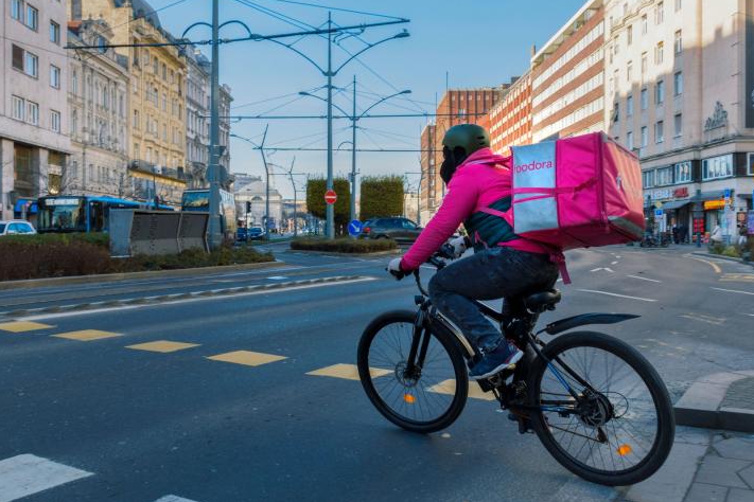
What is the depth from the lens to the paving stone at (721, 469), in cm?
366.0
